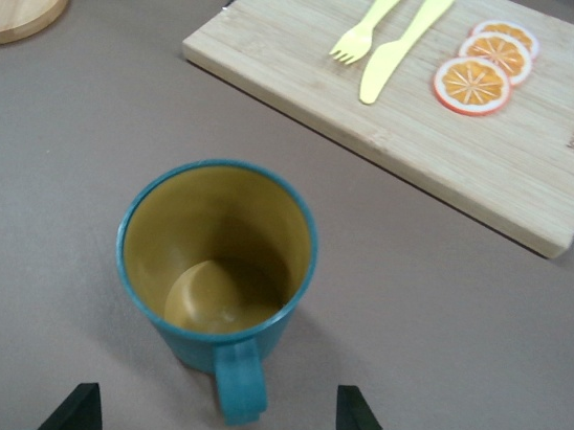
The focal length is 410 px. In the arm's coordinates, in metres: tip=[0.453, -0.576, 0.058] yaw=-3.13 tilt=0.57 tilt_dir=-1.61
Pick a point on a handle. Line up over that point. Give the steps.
Handle: at (239, 376)
Where the gripper would land: (218, 409)
Error right in the picture ≈ 0.008 m
Error up in the picture ≈ 0.009 m
Picture right, in the arm's axes = (cos(yaw), sin(yaw)) = (cos(-3.13), sin(-3.13)) = (-1.000, -0.012)
Picture up, in the arm's axes = (-sin(yaw), cos(yaw)) = (0.012, -1.000)
Move = error right × picture right + error up × picture up = 0.008 × (-1.000, -0.012) + 0.009 × (0.012, -1.000) = (-0.008, -0.009) m
New position = tip + move = (0.453, -0.576) + (-0.008, -0.009) = (0.445, -0.585) m
Distance to move = √((-0.008)² + (-0.009)²) = 0.012 m
Lined up before moving (within 0.02 m)? 0.012 < 0.02, so yes
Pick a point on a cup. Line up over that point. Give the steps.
Cup: at (216, 250)
Where the gripper would land: (218, 409)
Error right in the picture ≈ -0.005 m
Error up in the picture ≈ 0.099 m
Picture right, in the arm's axes = (cos(yaw), sin(yaw)) = (cos(-3.13), sin(-3.13)) = (-1.000, -0.012)
Picture up, in the arm's axes = (-sin(yaw), cos(yaw)) = (0.012, -1.000)
Move = error right × picture right + error up × picture up = -0.005 × (-1.000, -0.012) + 0.099 × (0.012, -1.000) = (0.006, -0.099) m
New position = tip + move = (0.453, -0.576) + (0.006, -0.099) = (0.459, -0.675) m
Distance to move = √(0.006² + (-0.099)²) = 0.099 m
Lined up before moving (within 0.02 m)? 0.099 ≥ 0.02, so no
